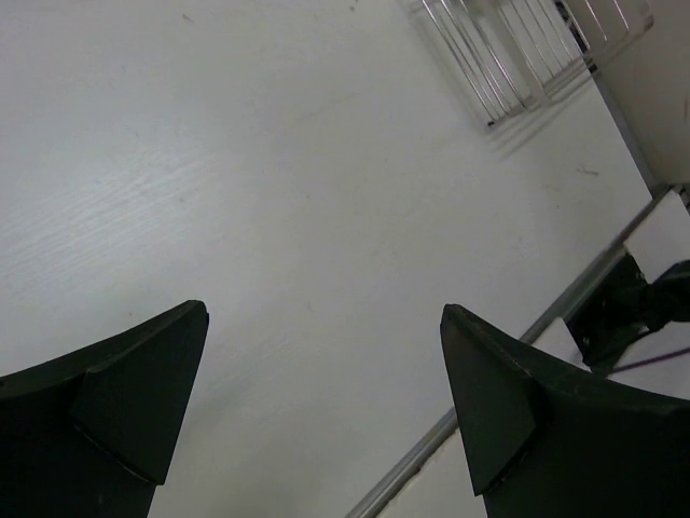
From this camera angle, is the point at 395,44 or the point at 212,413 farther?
the point at 395,44

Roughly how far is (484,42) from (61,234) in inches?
23.45

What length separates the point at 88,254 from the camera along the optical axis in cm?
37.3

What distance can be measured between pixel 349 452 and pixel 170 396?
1.225 ft

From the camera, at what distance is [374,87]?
522 millimetres

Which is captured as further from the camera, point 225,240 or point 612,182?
point 612,182

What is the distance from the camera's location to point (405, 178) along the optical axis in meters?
0.53

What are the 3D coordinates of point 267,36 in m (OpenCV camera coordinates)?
(-0.077, -0.254, 0.472)

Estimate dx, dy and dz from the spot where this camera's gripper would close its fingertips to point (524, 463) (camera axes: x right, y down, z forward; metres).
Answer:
(0.042, 0.023, -0.067)

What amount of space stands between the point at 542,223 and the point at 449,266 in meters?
0.19

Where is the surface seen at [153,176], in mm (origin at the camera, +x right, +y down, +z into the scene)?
(-176, -83, 404)

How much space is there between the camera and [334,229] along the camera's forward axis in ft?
1.56

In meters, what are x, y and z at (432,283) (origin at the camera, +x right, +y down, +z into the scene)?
(0.118, 0.025, 0.522)

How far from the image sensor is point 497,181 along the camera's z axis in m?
0.59

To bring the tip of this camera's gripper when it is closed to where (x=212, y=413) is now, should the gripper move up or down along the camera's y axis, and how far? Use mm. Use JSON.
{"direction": "down", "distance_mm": 126}

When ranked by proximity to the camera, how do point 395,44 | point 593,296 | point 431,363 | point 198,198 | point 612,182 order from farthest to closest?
point 612,182 > point 593,296 > point 395,44 > point 431,363 > point 198,198

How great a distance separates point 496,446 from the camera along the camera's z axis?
96 millimetres

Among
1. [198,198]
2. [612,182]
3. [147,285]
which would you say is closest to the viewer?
[147,285]

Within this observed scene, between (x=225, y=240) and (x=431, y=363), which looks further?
(x=431, y=363)

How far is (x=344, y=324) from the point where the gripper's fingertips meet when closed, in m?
0.32

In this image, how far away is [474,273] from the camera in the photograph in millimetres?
550

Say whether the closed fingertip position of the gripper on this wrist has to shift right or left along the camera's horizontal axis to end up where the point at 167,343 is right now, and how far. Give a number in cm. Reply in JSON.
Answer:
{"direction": "left", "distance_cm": 4.2}

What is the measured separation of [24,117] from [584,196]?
0.73 metres

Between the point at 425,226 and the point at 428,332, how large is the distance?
0.13m

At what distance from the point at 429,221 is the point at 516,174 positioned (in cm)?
17.7

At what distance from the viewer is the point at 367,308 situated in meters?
0.48

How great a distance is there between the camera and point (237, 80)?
450 millimetres
